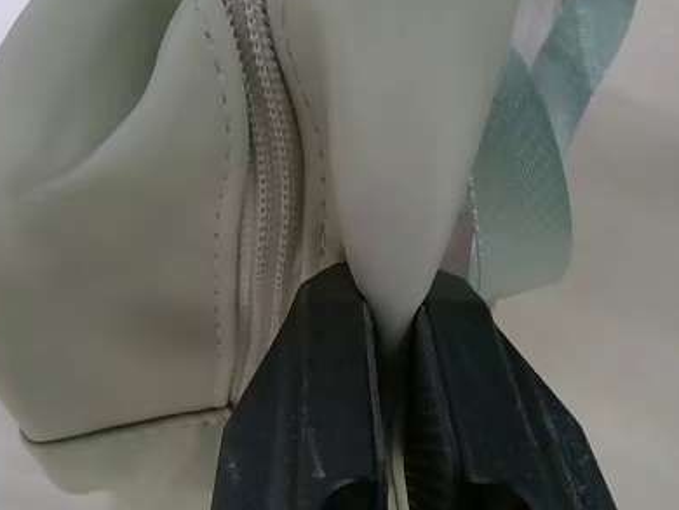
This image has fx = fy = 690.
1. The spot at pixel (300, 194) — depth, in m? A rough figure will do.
It's roughly 0.10 meters from the lens.
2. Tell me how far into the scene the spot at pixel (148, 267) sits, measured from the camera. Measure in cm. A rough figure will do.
Roughly 11 centimeters from the viewpoint.
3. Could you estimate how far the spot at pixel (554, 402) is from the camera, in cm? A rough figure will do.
It's about 7 centimeters away.
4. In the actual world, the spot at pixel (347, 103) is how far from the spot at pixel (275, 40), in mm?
Around 15 millimeters.
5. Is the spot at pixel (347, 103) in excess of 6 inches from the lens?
No
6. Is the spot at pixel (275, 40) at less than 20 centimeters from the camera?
Yes
